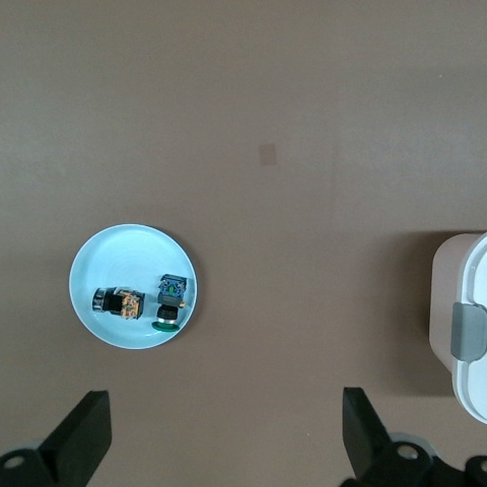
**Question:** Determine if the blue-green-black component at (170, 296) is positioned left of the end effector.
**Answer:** yes

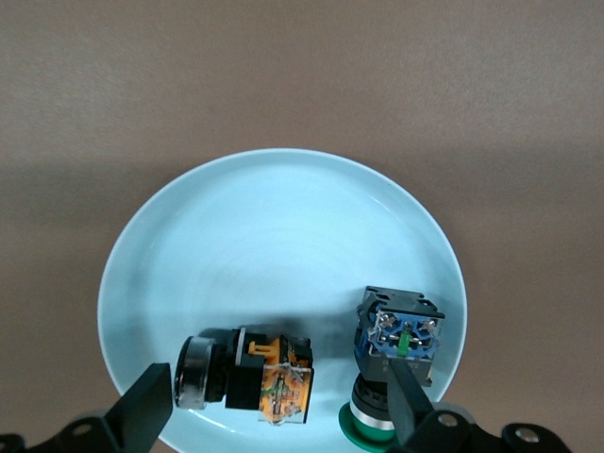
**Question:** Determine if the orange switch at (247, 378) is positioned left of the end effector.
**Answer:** yes

